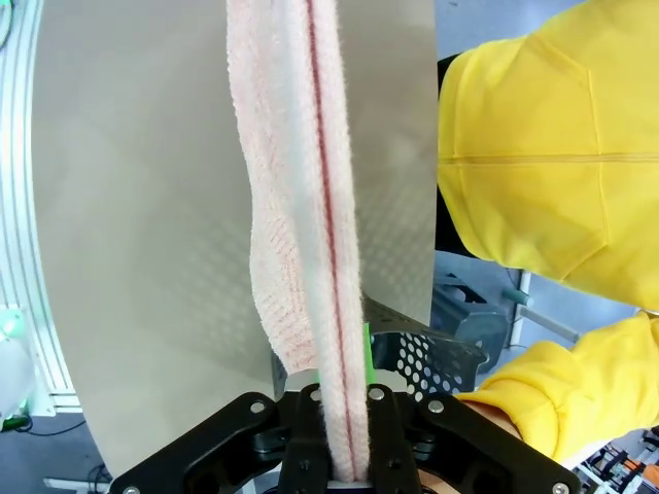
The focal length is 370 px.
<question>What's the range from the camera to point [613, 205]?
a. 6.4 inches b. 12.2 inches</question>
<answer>b.</answer>
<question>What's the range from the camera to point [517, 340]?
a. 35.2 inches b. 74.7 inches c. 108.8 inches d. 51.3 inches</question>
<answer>b.</answer>
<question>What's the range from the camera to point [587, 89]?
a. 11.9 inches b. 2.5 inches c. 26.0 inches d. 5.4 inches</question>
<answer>a.</answer>
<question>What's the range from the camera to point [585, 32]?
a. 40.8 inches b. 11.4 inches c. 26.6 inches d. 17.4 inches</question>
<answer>b.</answer>
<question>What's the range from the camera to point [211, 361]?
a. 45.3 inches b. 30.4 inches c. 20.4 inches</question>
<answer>c.</answer>
